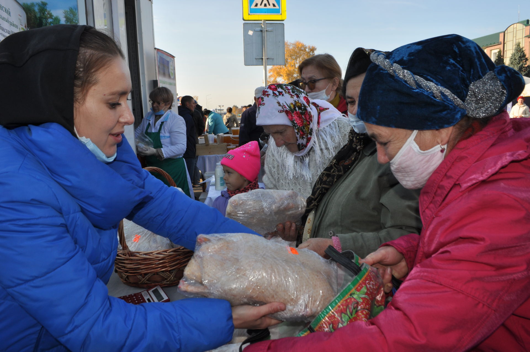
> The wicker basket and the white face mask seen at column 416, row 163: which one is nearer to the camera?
the white face mask
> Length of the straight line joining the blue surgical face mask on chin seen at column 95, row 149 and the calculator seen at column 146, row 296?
504 millimetres
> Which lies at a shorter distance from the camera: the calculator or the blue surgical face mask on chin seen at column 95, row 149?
the blue surgical face mask on chin
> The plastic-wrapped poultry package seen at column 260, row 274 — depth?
945 millimetres
